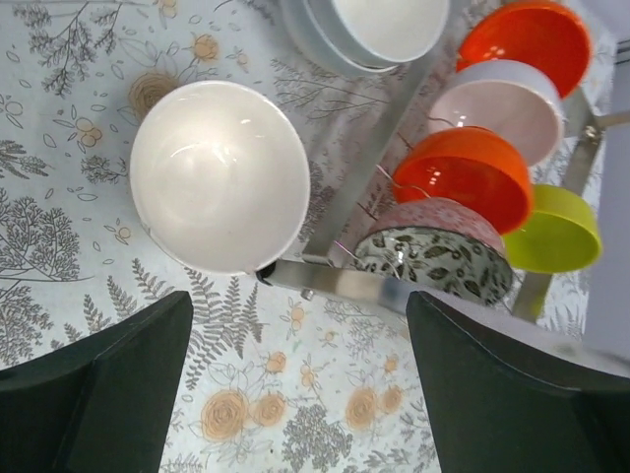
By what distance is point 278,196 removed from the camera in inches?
11.49

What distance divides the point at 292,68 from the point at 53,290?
244 millimetres

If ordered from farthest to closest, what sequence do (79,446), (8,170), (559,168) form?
(559,168) > (8,170) > (79,446)

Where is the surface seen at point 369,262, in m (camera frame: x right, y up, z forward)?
(0.044, -0.021, 0.348)

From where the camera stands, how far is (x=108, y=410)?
8.4cm

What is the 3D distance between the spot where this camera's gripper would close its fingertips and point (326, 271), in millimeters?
128

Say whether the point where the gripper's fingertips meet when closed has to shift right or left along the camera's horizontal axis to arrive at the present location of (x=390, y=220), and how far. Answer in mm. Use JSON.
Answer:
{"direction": "right", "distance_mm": 57}

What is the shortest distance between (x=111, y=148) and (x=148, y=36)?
0.081 metres

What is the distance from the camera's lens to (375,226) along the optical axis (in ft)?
0.994

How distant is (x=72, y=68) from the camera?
10.15 inches

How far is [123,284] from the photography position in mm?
279

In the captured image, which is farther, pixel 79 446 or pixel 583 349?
pixel 583 349

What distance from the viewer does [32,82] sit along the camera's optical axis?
0.246 m

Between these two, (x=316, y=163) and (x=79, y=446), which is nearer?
(x=79, y=446)

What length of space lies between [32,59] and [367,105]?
0.268 meters

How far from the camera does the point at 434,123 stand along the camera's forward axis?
0.377 m

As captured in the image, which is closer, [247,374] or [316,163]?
[247,374]

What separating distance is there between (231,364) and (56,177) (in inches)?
7.08

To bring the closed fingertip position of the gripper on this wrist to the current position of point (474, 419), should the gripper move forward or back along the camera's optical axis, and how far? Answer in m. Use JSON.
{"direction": "back", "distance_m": 0.057}

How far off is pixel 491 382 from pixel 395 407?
388 millimetres

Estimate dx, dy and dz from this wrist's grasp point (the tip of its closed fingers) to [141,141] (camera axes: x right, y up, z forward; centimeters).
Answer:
(-8.9, 7.1, 7.7)

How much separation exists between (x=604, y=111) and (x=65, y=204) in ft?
2.669

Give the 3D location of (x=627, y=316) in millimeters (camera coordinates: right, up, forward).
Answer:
(519, -133, 703)

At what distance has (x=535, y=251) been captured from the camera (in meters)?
0.446

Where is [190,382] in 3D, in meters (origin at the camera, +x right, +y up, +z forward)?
(-0.092, -0.108, 0.309)

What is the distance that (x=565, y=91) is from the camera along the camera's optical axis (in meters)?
0.396

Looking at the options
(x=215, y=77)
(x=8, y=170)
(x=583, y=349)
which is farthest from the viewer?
(x=215, y=77)
